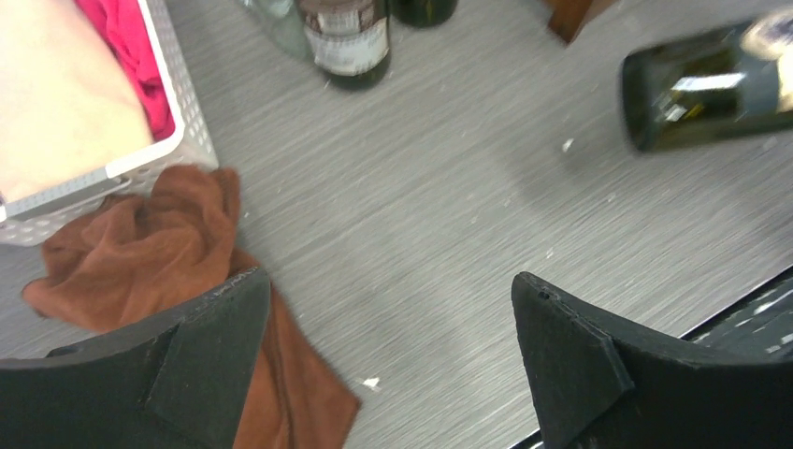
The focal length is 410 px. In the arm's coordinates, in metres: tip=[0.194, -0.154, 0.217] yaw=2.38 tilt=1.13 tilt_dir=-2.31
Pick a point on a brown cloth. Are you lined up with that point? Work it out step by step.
Brown cloth: pixel (141, 254)
Where the gripper would land if it went straight down: (404, 309)
Gap right in the image ≈ -0.190 m
Gap up in the image ≈ 0.034 m
Image right, in the arm's axes = (cos(yaw), sin(yaw)) = (cos(2.38), sin(2.38)) = (-0.724, 0.690)
Image up, in the arm's axes = (-sin(yaw), cos(yaw)) = (-0.690, -0.724)
Move = gap right * image right + gap up * image up = -0.190 * (-0.724, 0.690) + 0.034 * (-0.690, -0.724) = (0.114, -0.156) m
New position = tip + move = (0.194, -0.154) + (0.114, -0.156) = (0.308, -0.310) m
Distance to move = sqrt(0.114^2 + (-0.156)^2) = 0.193 m
Lined up (within 0.02 m)? 0.193 >= 0.02, so no
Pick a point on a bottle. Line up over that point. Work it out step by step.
Bottle: pixel (709, 81)
Where the gripper would land if it went straight down: (404, 309)
Gap right in the image ≈ 0.184 m
Gap up in the image ≈ 0.122 m
Image right, in the arm's axes = (cos(yaw), sin(yaw)) = (cos(2.38), sin(2.38)) = (-0.724, 0.690)
Image up, in the arm's axes = (-sin(yaw), cos(yaw)) = (-0.690, -0.724)
Move = gap right * image right + gap up * image up = 0.184 * (-0.724, 0.690) + 0.122 * (-0.690, -0.724) = (-0.217, 0.039) m
New position = tip + move = (0.194, -0.154) + (-0.217, 0.039) = (-0.023, -0.115) m
Distance to move = sqrt((-0.217)^2 + 0.039^2) = 0.220 m
Lined up before the move (within 0.02 m)? 0.220 >= 0.02, so no
